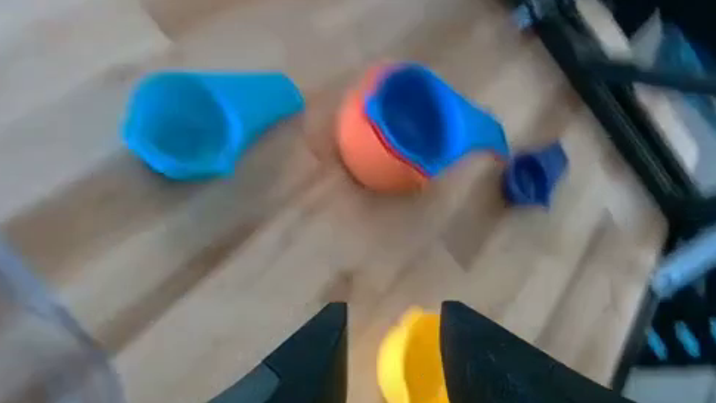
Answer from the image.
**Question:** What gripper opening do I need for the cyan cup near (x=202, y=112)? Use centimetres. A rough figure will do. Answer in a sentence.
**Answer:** For the cyan cup near (x=202, y=112), the width is 9 cm.

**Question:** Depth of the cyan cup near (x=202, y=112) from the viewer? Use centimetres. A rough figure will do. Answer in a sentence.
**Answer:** Along the camera's viewing axis, the cyan cup near (x=202, y=112) is 29 cm out.

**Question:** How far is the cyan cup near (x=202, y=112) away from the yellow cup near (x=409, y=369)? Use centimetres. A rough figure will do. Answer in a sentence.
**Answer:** The vector from the cyan cup near (x=202, y=112) to the yellow cup near (x=409, y=369) has a length of 21 cm.

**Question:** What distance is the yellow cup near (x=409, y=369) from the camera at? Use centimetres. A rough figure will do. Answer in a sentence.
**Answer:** In this image, the depth of the yellow cup near (x=409, y=369) is roughly 31 cm.

